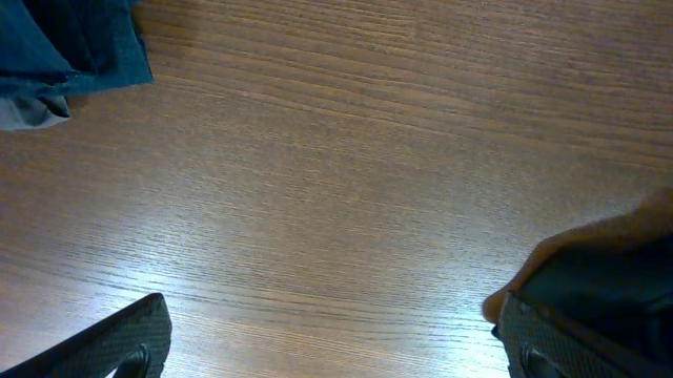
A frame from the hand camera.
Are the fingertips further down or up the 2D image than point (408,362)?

In the 2D image, the fingertips appear further up.

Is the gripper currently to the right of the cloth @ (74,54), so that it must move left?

Yes

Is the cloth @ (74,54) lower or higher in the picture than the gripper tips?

In the picture, the cloth @ (74,54) appears higher than the gripper tips.

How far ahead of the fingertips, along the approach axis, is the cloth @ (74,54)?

For the fingertips to be even with the cloth @ (74,54), the arm must advance 119 millimetres.

